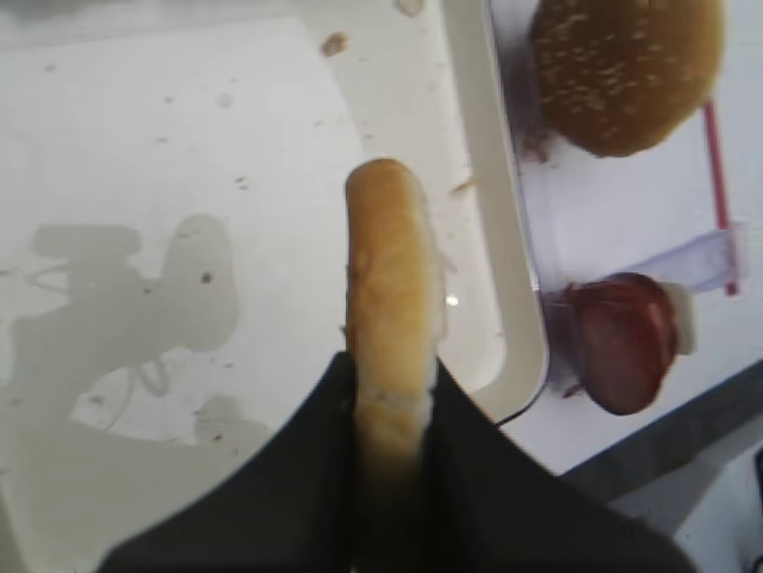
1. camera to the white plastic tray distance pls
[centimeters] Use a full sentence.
The white plastic tray is at a depth of 24.4 centimeters.
